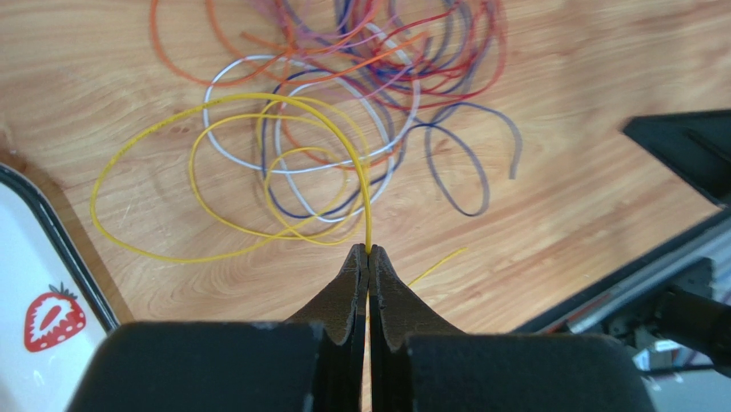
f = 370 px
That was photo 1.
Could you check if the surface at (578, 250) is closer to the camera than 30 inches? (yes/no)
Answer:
Yes
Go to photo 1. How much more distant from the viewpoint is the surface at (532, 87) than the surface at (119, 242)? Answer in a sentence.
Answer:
The difference in camera distance, the surface at (532, 87) minus the surface at (119, 242), is 4.1 inches.
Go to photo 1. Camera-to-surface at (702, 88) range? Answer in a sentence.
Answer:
The range from the camera to the surface at (702, 88) is 17.0 inches.
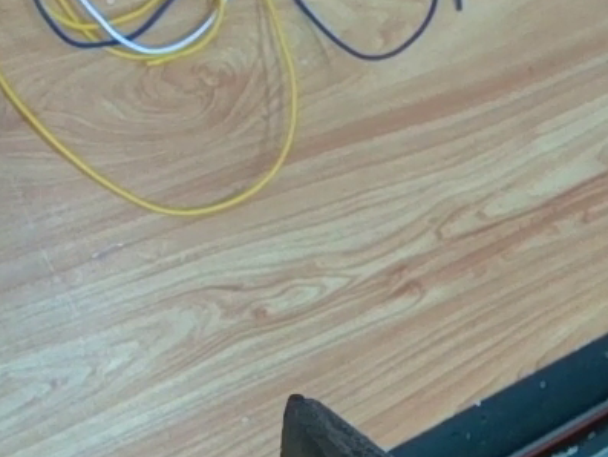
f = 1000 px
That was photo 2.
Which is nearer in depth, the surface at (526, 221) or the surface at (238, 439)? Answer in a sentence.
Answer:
In this photo, of the surface at (526, 221) and the surface at (238, 439), the one closer to the camera is the surface at (238, 439).
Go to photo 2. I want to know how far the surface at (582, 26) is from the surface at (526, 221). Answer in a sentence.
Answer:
From the surface at (582, 26) to the surface at (526, 221) it is 3.8 inches.
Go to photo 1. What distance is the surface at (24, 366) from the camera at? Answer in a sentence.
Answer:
The range from the camera to the surface at (24, 366) is 8.7 inches.
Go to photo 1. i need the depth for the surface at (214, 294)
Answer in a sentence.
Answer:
The camera is separated from the surface at (214, 294) by 10.2 inches.
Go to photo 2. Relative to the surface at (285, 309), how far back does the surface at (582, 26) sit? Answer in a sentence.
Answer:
From the viewpoint, the surface at (582, 26) is farther than the surface at (285, 309) by approximately 3.8 inches.
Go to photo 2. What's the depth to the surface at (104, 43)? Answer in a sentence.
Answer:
Seen from the camera, the surface at (104, 43) lies at a depth of 14.1 inches.
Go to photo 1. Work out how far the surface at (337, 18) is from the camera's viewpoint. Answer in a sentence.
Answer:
Relative to the camera, the surface at (337, 18) sits at a depth of 10.2 inches.
